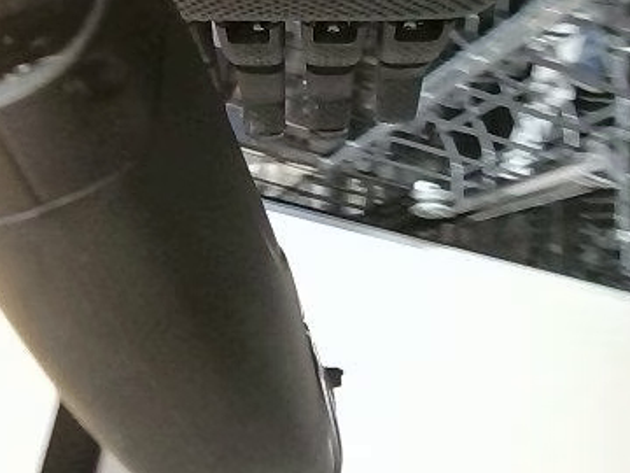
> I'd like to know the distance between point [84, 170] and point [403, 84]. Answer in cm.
As the crow flies, point [84, 170] to point [403, 84] is 11.4 cm.
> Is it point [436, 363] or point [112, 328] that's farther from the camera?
As for point [436, 363] and point [112, 328], the farther away is point [436, 363].
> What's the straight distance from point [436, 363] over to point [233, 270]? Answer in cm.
Point [233, 270] lies at a distance from point [436, 363] of about 32.5 cm.
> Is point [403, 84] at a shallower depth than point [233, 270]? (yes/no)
no
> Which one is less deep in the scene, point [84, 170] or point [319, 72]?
Of point [84, 170] and point [319, 72], the one in front from the camera's view is point [84, 170].
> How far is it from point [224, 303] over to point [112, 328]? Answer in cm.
Going straight from point [224, 303] to point [112, 328] covers 1.3 cm.
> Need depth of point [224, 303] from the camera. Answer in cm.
Point [224, 303] is at a depth of 6.4 cm.
